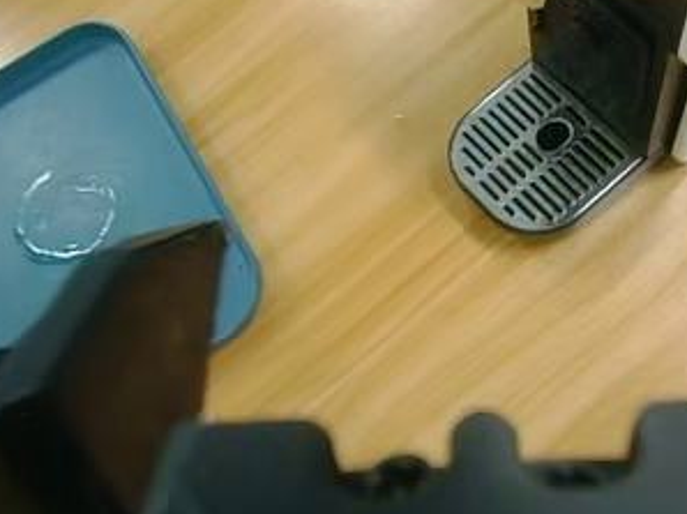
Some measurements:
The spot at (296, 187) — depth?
about 0.400 m
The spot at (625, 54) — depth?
about 0.269 m
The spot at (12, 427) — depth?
about 0.080 m
